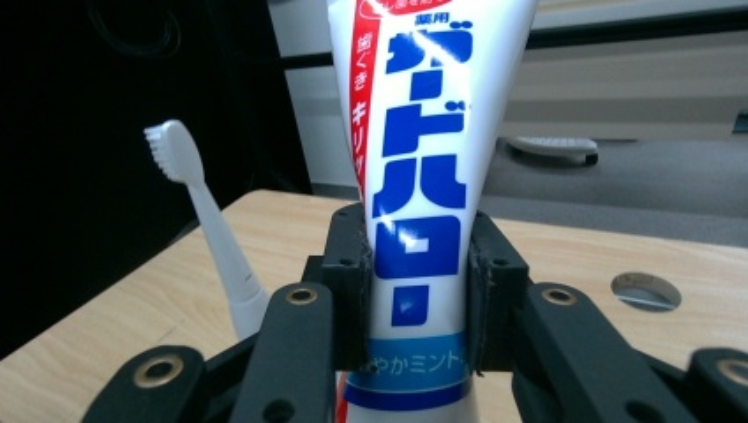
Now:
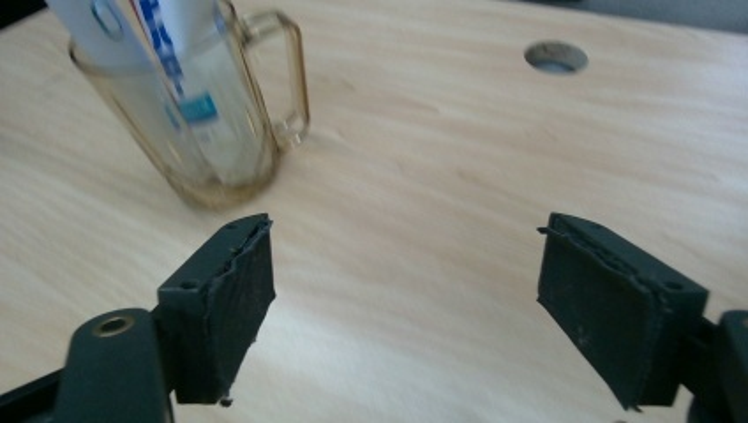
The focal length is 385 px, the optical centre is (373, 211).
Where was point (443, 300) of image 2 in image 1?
out of view
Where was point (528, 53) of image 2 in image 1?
[613, 285]
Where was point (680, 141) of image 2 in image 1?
out of view
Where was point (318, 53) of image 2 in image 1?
hidden
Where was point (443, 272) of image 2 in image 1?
out of view
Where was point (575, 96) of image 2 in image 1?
[687, 340]
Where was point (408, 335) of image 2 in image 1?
out of view
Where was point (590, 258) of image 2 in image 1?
on the gripper
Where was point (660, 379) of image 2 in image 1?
on the gripper
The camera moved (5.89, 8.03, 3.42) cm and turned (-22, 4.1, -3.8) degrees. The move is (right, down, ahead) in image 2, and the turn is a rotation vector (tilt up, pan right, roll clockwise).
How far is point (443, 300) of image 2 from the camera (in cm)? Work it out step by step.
In image 1: out of view, so can't triangulate
Depth ≈ 19.3 cm
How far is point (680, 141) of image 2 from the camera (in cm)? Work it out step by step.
In image 1: out of view, so can't triangulate
Depth ≈ 24.8 cm
